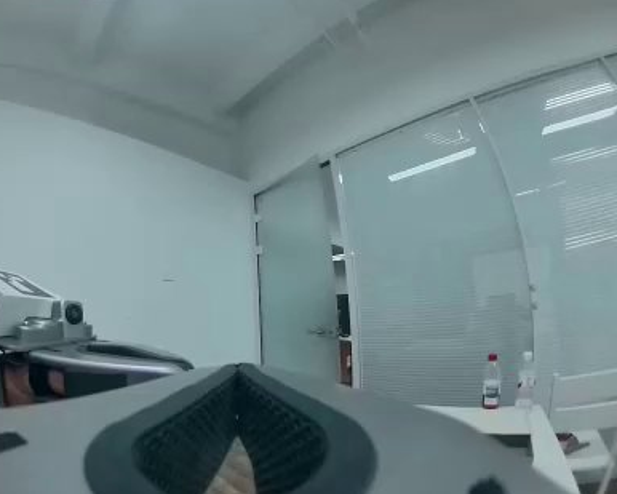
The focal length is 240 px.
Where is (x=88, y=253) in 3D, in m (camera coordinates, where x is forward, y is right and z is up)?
(1.148, -1.410, -0.042)

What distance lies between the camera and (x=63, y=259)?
1004 millimetres

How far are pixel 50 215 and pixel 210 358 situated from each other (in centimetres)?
163.5

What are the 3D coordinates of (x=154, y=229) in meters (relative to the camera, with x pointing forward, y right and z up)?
(1.569, -1.151, 0.139)

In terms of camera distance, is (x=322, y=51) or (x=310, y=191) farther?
(x=322, y=51)

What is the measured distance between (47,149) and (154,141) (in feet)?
3.097

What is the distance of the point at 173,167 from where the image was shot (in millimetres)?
1802

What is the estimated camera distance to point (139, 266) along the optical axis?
1433 millimetres

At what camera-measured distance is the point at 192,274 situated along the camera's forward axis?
1.772m

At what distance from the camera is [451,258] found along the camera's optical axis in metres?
1.491

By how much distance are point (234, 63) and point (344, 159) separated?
1.512 meters

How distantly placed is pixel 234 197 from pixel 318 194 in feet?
2.999

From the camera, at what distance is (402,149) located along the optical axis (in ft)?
5.690

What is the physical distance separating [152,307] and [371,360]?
1607 mm

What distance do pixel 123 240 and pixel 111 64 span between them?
1878 mm

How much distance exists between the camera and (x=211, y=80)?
2.162 m

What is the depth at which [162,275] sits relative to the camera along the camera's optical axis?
1563 mm

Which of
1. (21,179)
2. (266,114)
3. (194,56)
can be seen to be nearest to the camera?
(21,179)

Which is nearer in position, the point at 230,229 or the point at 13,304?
the point at 13,304

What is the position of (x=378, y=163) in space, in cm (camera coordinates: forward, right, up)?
(183.0, 54.0, 61.7)

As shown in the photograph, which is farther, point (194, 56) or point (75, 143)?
point (194, 56)

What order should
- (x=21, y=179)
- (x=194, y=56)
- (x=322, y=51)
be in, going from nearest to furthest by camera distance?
1. (x=21, y=179)
2. (x=194, y=56)
3. (x=322, y=51)

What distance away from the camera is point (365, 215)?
1.844 meters
